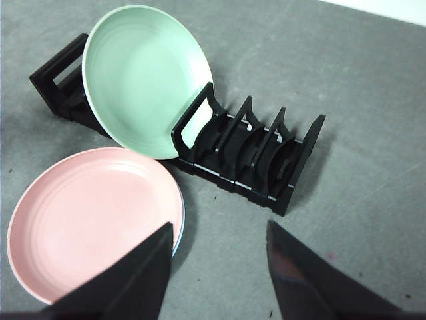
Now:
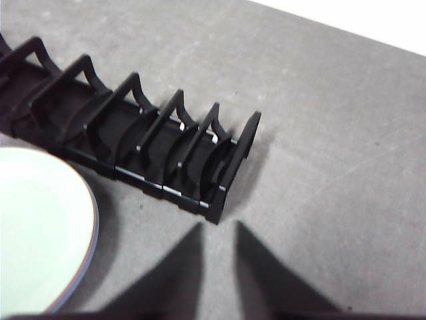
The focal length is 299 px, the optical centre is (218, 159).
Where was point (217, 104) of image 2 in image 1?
[283, 108]
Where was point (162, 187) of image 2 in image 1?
[234, 182]
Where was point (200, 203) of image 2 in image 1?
[268, 197]
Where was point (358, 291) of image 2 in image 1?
[416, 281]
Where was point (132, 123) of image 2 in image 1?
[206, 125]
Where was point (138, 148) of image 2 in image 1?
[216, 150]
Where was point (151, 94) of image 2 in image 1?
[219, 97]
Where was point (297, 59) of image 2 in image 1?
[358, 55]
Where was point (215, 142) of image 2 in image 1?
[280, 141]
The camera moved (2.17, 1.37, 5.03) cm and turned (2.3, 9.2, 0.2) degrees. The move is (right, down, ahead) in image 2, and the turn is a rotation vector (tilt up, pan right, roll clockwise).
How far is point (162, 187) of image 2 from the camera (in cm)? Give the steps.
Same point in image 1: (234, 182)
Lens distortion: small
With the camera's turn undone = (234, 182) rotated by (-2.3, -9.2, -0.2) degrees = (186, 194)
Parallax in x = 186 - 162 = 24 px
Pixels from centre = 186 - 218 = -32 px
Depth = (focal length * move right - pixels from centre * move ahead) / parallax = (299 * 2.17 - (-32) * 5.03) / 24 = (648.83 - (-160.96)) / 24 = 809.79 / 24 = 33.7 cm
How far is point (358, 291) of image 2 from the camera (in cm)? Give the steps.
Same point in image 1: (416, 281)
Lens distortion: small
With the camera's turn undone = (416, 281) rotated by (-2.3, -9.2, -0.2) degrees = (356, 283)
Parallax in y = 283 - 291 = -8 px, too small to triangulate
Depth ~ 32.0 cm
